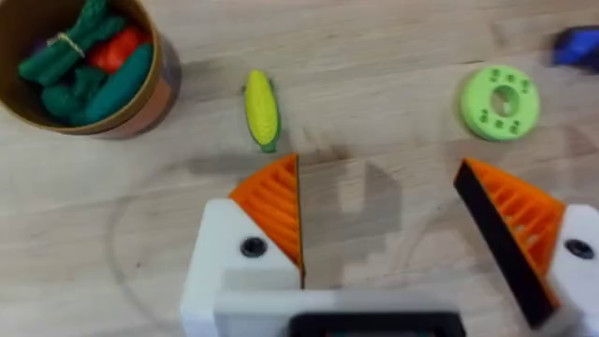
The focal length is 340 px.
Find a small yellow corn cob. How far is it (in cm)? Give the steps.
Location: (261, 107)
Edges: (253, 70), (269, 153)
Apparent size = √((269 − 253)² + (153 − 70)²) = 85 px
Real size ≈ 9.3 cm
Depth = focal length × real size ÷ apparent size = 340 × 9.3 ÷ 85 = 37.2 cm
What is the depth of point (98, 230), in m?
0.366
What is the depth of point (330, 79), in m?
0.428
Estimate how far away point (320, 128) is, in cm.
41.3
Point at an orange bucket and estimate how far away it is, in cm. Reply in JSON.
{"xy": [131, 111], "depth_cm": 31.0}
